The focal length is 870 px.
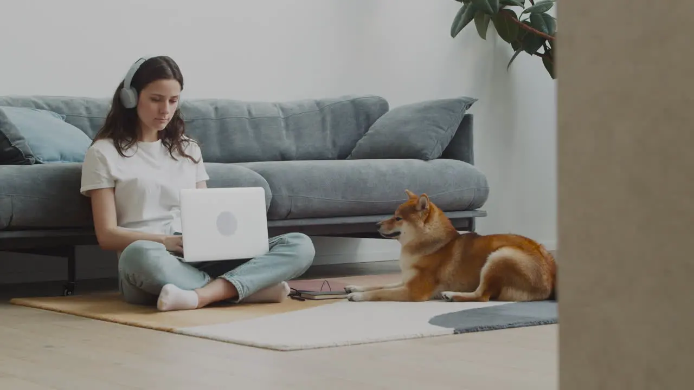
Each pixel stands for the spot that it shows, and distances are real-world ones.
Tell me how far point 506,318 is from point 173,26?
8.30 feet

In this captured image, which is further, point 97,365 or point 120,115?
point 120,115

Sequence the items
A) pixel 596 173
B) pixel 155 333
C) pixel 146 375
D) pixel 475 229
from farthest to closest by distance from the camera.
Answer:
pixel 475 229, pixel 155 333, pixel 146 375, pixel 596 173

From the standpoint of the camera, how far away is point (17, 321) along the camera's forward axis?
2.40m

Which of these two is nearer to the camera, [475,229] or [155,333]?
[155,333]

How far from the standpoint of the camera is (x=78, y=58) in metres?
3.91

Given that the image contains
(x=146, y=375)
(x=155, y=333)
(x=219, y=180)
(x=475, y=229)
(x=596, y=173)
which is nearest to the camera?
(x=596, y=173)

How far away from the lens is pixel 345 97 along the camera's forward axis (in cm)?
438

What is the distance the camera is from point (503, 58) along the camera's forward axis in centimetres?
520

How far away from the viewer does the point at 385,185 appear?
3643 mm

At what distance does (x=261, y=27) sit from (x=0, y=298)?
201 centimetres

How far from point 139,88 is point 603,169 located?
2413 millimetres

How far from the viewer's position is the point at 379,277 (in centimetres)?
370

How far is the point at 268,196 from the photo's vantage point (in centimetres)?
331

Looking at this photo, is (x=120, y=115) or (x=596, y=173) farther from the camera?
(x=120, y=115)

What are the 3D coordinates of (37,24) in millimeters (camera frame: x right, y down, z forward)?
(-1350, -746, 3787)

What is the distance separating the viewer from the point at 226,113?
13.2ft

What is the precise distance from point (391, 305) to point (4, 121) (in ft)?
5.09

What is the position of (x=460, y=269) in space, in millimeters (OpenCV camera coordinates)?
(358, 235, 2736)

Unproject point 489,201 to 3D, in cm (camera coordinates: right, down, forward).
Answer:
(85, 4, 514)

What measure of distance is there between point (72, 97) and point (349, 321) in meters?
1.96

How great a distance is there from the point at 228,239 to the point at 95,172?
506 mm

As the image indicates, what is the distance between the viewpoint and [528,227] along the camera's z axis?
5.35 meters
